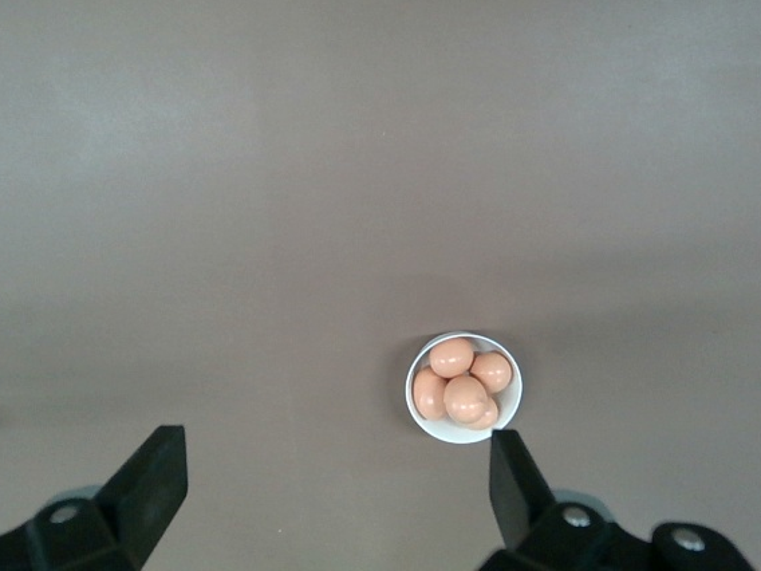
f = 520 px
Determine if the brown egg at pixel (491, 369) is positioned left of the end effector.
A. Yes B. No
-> B
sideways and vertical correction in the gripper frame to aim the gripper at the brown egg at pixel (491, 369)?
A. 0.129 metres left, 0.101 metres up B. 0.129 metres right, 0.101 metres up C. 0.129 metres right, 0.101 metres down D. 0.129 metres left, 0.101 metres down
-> C
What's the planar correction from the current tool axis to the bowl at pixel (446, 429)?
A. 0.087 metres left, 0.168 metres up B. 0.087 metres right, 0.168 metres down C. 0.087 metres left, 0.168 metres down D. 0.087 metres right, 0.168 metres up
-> B
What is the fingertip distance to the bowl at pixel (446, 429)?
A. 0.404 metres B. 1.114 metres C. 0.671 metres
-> A
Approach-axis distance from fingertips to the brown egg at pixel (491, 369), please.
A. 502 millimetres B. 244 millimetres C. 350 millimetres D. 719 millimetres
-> C
